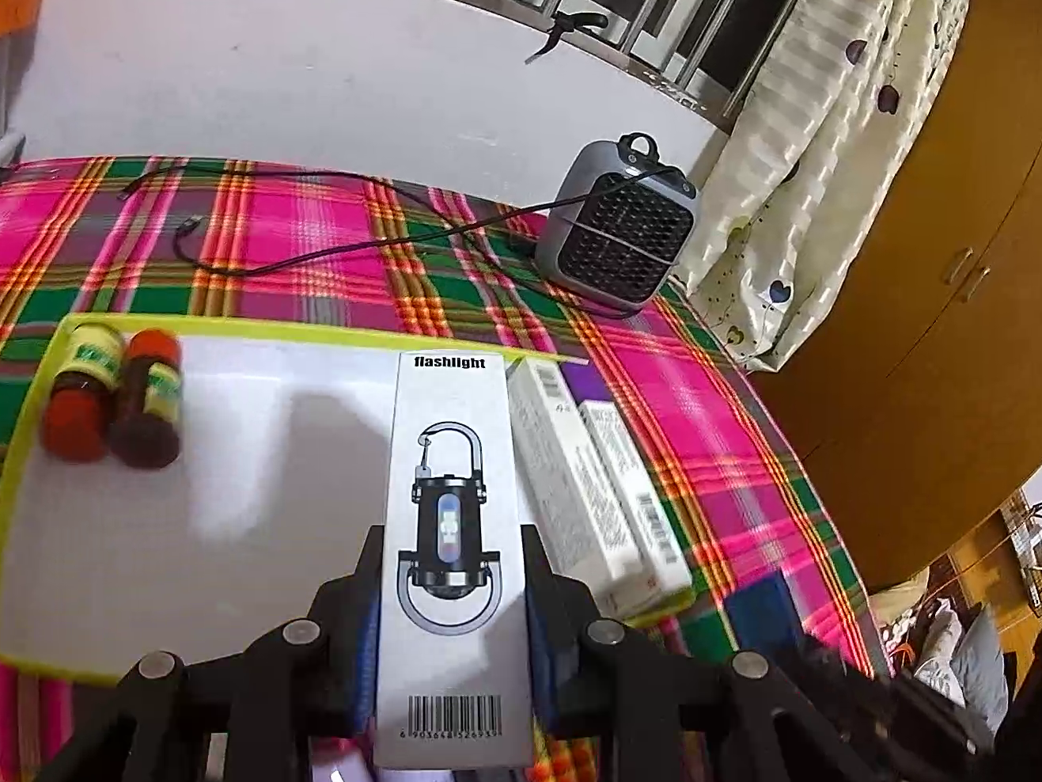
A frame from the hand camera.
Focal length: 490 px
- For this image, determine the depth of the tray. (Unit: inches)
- Close to 5.6 inches.
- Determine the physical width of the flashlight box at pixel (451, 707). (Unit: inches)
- Roughly 1.2 inches.
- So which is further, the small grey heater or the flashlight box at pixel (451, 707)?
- I think the small grey heater.
